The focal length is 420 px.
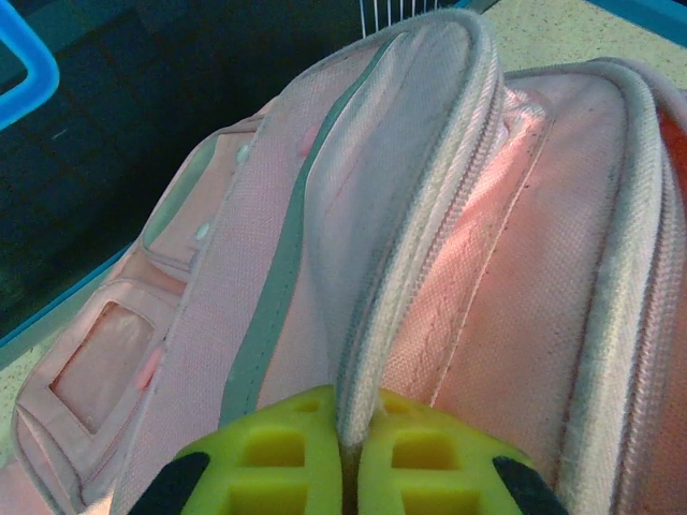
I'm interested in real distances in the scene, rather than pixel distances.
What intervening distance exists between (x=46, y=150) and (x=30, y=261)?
4.16 inches

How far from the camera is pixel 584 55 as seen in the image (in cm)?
43.3

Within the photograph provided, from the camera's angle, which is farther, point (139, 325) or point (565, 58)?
point (565, 58)

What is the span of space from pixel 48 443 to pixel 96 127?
0.222 m

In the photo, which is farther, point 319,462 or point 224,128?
point 224,128

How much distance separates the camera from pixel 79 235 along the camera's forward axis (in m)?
0.366

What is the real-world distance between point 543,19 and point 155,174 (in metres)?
0.448

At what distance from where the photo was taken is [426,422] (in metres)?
0.072

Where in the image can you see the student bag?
[515, 279]

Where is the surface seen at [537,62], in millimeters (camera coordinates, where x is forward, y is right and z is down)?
(437, 205, -205)

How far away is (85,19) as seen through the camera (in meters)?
0.267

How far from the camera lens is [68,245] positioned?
36.4cm

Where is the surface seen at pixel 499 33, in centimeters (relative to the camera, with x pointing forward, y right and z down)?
(46.1, 17.4, -24.9)

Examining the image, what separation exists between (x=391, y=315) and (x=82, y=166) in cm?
34.5

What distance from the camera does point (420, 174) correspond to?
7.5cm

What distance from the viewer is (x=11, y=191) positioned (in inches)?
11.96

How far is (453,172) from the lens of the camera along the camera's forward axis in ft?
0.247

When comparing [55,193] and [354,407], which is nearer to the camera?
[354,407]
